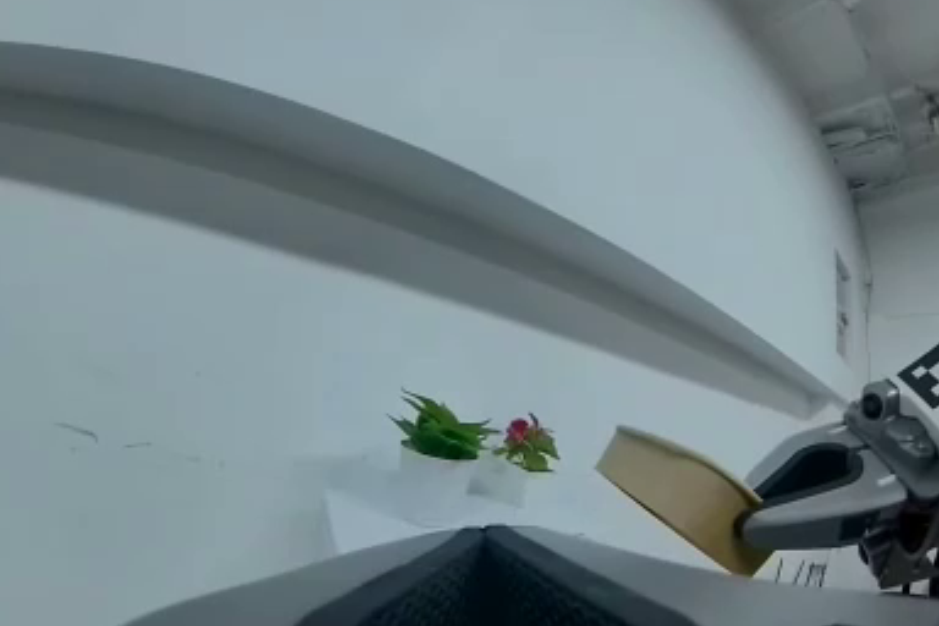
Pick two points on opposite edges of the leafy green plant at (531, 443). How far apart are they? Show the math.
Real size ≈ 10.8 cm
Opposite edges: (506, 429), (557, 458)
Size in the image = sqrt((557 - 506)^2 + (458 - 429)^2) = 59 px
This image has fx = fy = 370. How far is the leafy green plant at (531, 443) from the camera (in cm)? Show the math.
Distance from the camera = focal length * real size / size in the image = 370 * 10.8 / 59 = 67.7 cm
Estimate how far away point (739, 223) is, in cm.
89.9
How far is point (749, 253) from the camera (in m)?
0.920
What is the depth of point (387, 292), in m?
0.615
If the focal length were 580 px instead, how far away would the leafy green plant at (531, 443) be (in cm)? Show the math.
Distance from the camera = focal length * real size / size in the image = 580 * 10.8 / 59 = 106.2 cm
